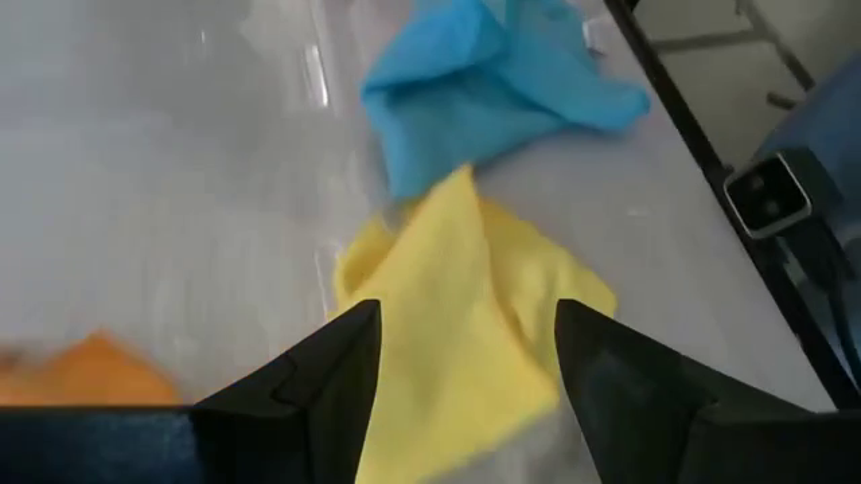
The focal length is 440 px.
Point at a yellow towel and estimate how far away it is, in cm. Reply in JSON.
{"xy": [467, 277], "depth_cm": 22.7}
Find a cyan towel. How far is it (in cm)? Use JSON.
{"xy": [482, 79], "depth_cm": 30.2}
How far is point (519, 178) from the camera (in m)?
0.303
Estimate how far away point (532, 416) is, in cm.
20.5
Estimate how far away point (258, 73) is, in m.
0.310
